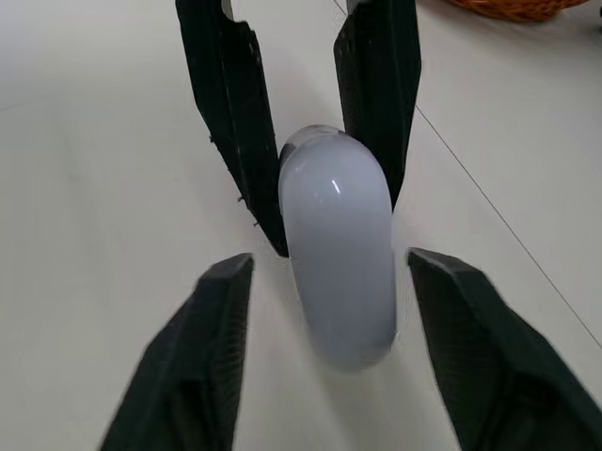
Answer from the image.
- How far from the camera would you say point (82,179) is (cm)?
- 20.2 centimetres
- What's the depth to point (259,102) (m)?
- 0.086 metres
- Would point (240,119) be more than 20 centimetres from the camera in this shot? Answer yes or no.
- no
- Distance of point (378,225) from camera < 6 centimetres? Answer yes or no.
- no
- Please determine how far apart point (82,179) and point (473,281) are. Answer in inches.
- 8.1 inches
